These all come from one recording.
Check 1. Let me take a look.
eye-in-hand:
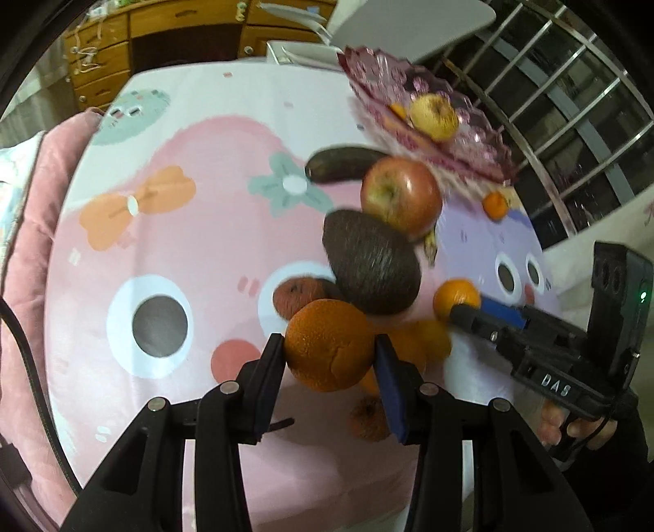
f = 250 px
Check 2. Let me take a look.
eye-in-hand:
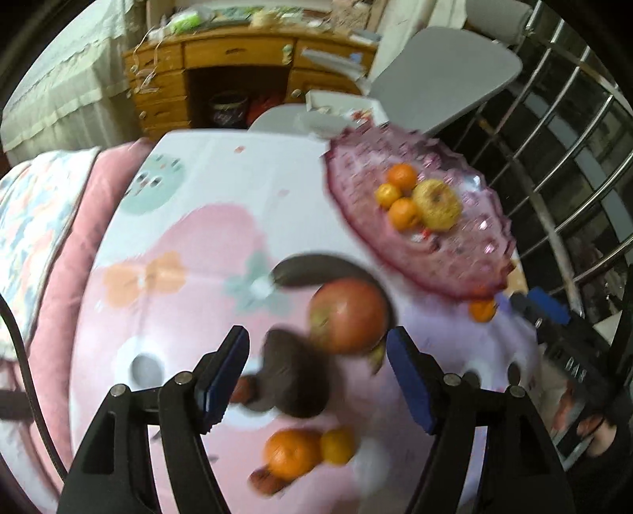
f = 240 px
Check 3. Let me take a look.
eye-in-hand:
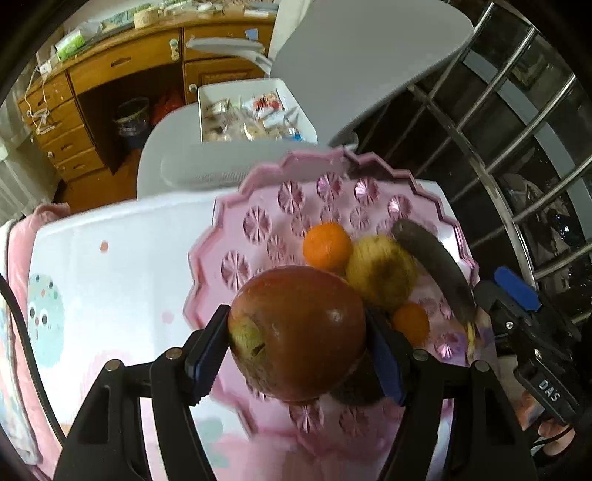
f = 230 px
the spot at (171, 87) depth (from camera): 84.5cm
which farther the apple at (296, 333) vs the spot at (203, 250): The spot at (203, 250)
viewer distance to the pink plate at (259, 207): 18.5cm
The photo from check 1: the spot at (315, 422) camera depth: 14.6cm
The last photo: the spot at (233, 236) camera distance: 16.8cm
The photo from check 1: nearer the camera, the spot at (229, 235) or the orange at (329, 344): The orange at (329, 344)
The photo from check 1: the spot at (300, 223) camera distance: 19.3cm
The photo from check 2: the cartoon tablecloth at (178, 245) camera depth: 24.5cm
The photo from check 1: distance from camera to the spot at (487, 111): 46.4cm
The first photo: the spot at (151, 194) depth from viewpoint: 16.0cm
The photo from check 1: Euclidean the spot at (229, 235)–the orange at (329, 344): 11.4cm
